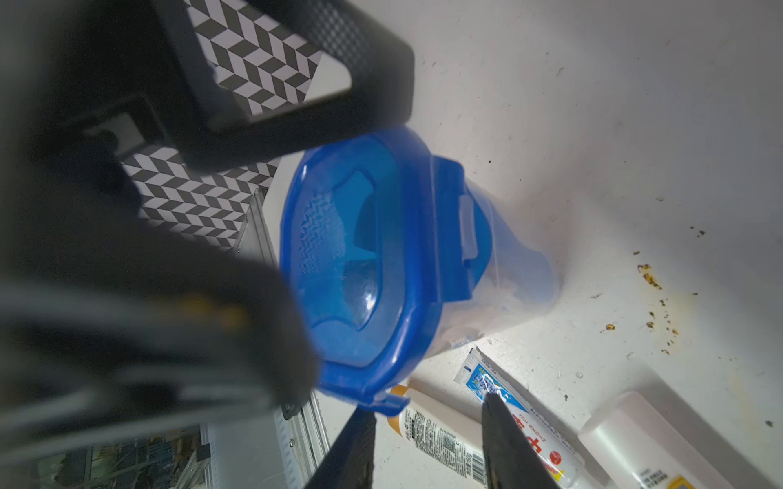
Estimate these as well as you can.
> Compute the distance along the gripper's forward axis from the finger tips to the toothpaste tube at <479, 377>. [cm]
~7.9 cm
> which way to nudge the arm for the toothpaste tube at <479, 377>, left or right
right
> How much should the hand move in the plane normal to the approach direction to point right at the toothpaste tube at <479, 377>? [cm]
right 4.8 cm / down 7.6 cm
